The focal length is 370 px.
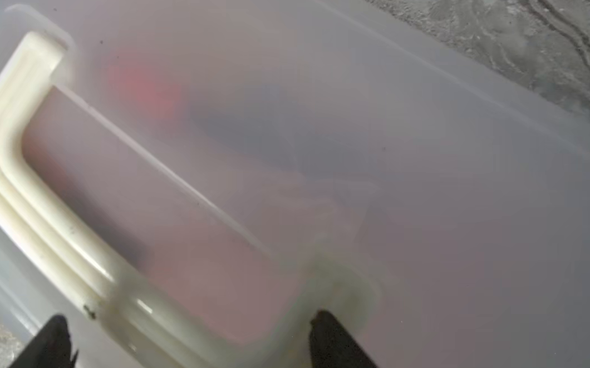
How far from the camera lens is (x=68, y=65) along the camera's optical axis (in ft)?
0.352

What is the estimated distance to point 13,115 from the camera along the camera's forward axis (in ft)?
0.325

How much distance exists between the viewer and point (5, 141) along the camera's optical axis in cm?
9.8

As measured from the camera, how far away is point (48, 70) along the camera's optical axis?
0.102 m

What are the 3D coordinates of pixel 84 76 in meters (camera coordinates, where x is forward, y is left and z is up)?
(0.108, 0.069, 0.032)

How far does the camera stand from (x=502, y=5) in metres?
0.260

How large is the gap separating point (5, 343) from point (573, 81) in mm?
369

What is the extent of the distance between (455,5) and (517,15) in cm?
3.5

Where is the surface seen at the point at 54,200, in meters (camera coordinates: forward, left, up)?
(0.102, 0.073, -0.006)

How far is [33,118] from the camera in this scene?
10.4 centimetres

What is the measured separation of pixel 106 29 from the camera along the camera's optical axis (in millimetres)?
110

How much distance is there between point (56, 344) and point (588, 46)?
30.5 centimetres

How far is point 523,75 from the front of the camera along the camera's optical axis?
0.255m

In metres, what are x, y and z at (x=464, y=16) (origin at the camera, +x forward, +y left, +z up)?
(0.257, -0.102, 0.099)

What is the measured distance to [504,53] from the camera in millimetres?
256
